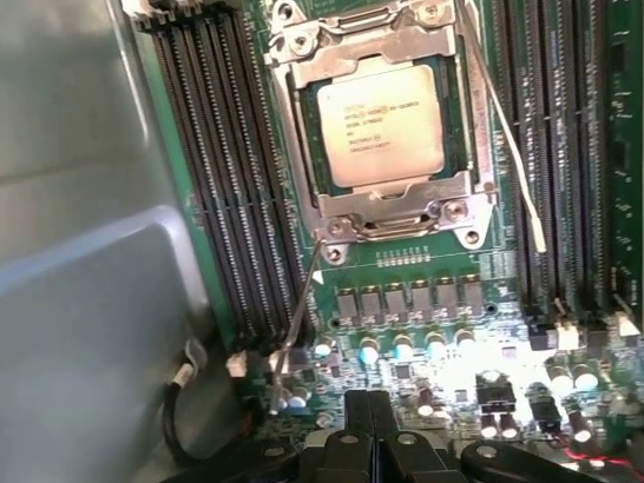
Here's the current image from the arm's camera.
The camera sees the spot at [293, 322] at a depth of 0.204 m.
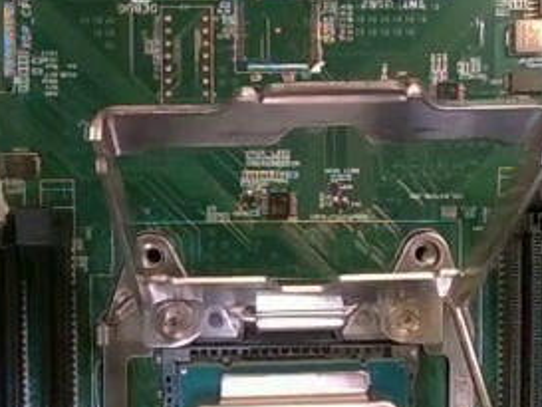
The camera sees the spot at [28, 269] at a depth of 0.155 m.
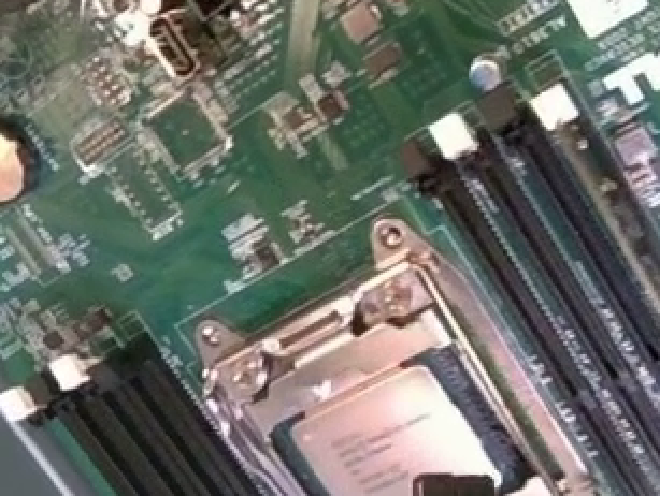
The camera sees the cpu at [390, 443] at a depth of 0.208 m.
